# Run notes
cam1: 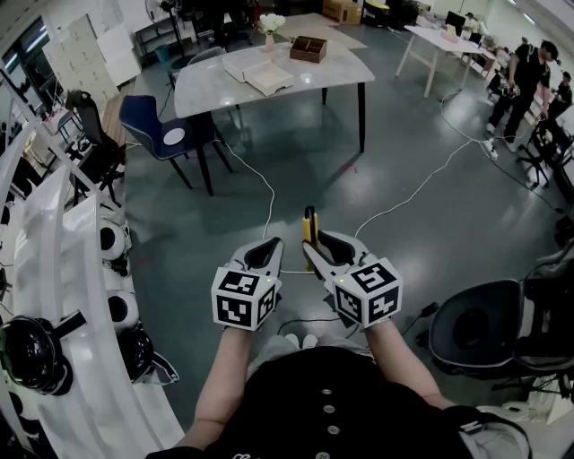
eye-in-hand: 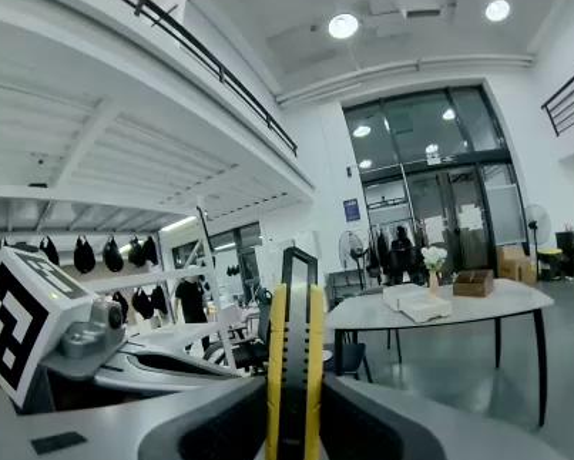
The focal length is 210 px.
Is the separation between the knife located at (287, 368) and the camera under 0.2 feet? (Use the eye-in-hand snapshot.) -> no
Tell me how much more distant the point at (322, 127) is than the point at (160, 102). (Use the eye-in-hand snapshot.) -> Looks like 10.6 feet.
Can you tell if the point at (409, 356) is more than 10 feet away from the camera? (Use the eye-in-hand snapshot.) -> no
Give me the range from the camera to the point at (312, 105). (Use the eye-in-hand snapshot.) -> The depth is 16.1 feet.
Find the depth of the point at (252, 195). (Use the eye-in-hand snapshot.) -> 15.0 feet from the camera.
